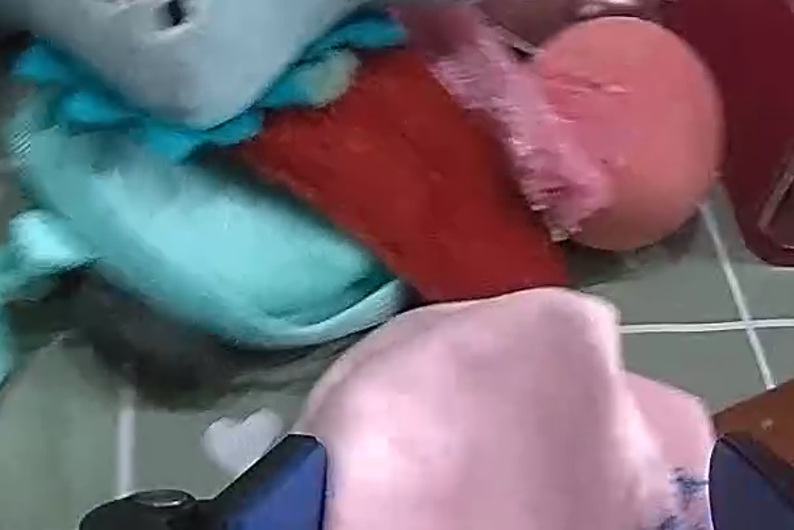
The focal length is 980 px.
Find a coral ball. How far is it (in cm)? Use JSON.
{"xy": [634, 146], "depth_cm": 20.1}
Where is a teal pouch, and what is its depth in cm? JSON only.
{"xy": [200, 251], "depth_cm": 17.2}
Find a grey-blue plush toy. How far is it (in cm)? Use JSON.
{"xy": [200, 1], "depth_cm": 16.8}
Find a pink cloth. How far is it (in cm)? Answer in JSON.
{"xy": [515, 501], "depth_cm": 15.5}
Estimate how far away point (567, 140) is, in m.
0.195
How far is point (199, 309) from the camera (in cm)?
17.0
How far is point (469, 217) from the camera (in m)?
0.192
